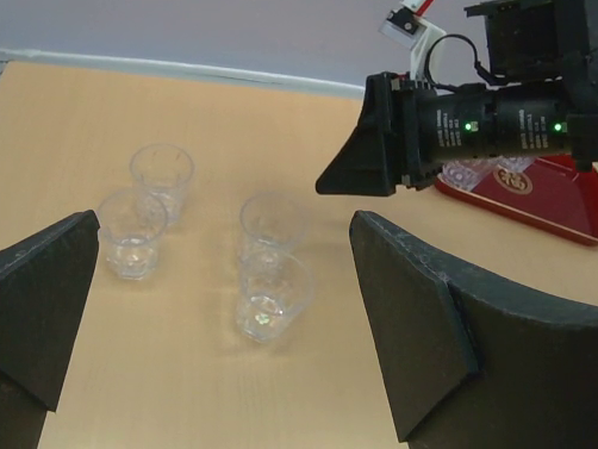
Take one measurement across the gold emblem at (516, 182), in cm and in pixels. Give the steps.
True size: about 5.2 cm
Opposite edges: (495, 177), (532, 186)
Size in pixels = sqrt((532 - 495)^2 + (186 - 177)^2) = 38 px
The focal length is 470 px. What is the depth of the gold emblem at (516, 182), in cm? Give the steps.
Depth = focal length * true size / size in pixels = 470 * 5.2 / 38 = 64.3 cm
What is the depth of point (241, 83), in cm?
69.7
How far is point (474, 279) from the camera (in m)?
0.088
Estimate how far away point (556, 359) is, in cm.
5.4
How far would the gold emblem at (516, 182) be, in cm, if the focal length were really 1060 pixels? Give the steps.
Depth = focal length * true size / size in pixels = 1060 * 5.2 / 38 = 145.1 cm
